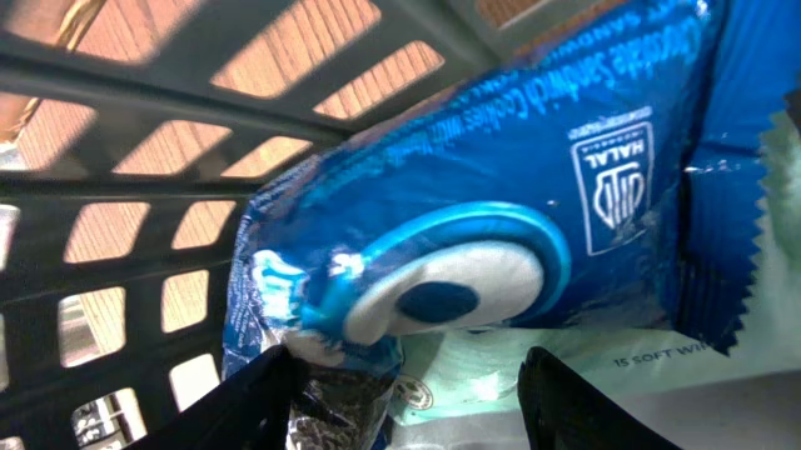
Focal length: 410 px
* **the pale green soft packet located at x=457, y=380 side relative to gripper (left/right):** right
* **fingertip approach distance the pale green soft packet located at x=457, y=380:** 0.005 m
